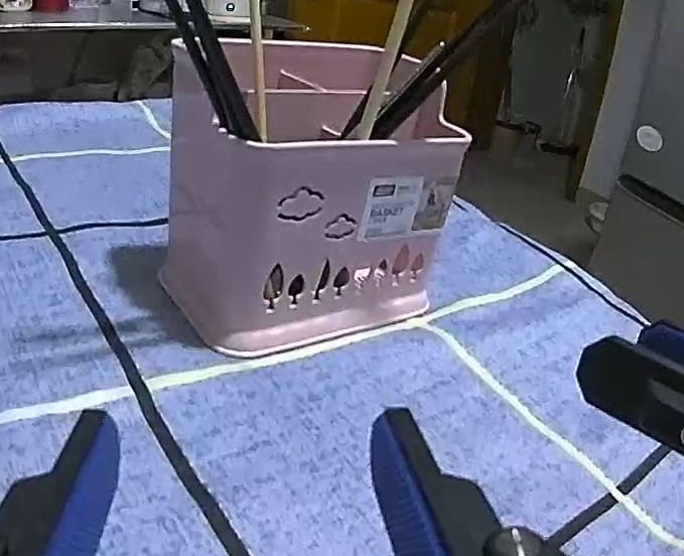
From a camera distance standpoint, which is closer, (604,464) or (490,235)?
(604,464)

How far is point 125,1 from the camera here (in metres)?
1.49

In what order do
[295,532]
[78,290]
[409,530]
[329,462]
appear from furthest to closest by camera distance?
[78,290], [329,462], [295,532], [409,530]

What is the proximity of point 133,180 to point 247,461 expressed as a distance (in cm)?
29.8

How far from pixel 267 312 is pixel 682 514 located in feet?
0.77

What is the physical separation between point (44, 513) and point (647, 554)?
9.77 inches

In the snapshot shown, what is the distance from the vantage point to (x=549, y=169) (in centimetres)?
355.4

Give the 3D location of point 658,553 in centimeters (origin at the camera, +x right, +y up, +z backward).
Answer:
(14.5, -12.0, -23.0)

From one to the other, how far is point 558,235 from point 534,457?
2.50 metres

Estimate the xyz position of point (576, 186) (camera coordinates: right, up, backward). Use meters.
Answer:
(1.268, 0.472, -3.127)

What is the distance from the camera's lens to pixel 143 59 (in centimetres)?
155.1

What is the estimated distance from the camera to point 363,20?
170.0 centimetres

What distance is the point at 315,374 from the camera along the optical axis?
0.981ft

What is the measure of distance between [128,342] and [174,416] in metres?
0.06

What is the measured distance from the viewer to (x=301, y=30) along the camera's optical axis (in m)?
1.46

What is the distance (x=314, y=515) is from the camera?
220 mm

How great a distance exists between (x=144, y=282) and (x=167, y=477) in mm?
146

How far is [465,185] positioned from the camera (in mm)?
2895

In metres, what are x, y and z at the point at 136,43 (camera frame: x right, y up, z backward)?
(-0.542, 0.639, -1.528)

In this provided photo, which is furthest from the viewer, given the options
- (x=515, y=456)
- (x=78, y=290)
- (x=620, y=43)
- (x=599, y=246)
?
(x=620, y=43)

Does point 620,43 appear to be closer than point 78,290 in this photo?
No

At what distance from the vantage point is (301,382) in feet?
0.96

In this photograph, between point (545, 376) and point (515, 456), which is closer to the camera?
point (515, 456)
